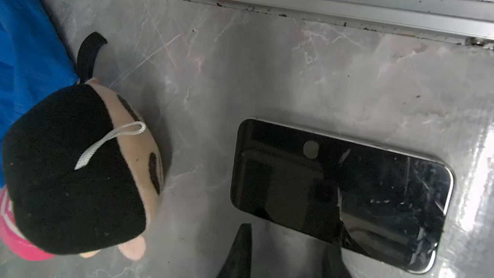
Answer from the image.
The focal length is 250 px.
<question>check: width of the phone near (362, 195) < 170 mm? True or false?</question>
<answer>true</answer>
